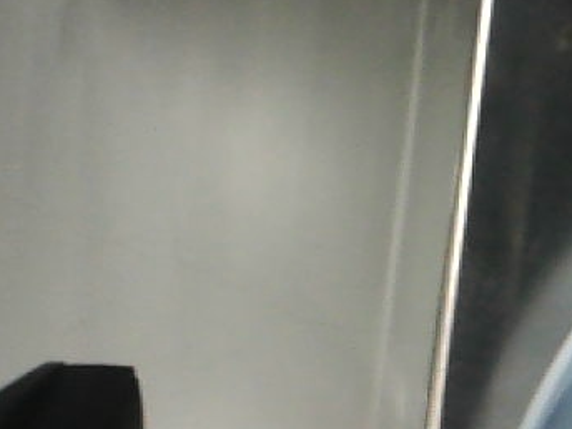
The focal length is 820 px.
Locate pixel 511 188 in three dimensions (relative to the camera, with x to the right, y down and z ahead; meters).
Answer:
(0.040, -0.005, 0.146)

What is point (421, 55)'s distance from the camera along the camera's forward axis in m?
0.948

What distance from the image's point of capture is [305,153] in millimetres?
968

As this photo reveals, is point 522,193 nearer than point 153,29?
Yes

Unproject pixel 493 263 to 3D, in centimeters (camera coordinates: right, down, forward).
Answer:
(3.7, 0.9, 14.7)

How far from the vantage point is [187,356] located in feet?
3.218

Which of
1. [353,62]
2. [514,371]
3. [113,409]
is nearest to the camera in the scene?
[113,409]

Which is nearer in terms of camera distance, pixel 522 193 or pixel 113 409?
pixel 113 409

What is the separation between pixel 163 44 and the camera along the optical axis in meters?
0.998

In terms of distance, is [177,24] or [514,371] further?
[177,24]

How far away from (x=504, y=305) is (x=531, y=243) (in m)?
0.012

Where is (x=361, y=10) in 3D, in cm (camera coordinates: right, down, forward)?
(8.7, -23.6, 96.2)

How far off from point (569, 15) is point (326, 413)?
2.788ft

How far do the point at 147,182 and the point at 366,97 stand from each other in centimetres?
27.8

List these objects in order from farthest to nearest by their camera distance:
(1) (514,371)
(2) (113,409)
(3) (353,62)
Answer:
(3) (353,62) → (1) (514,371) → (2) (113,409)

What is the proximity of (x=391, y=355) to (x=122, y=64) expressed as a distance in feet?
1.535

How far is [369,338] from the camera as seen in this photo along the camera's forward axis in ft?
3.110

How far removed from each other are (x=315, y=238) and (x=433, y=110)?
202mm

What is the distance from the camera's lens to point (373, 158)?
95.5 centimetres

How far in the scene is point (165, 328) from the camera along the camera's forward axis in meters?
0.986

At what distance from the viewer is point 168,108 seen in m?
0.994

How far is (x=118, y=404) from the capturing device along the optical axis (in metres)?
0.116

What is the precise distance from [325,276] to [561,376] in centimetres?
83.1
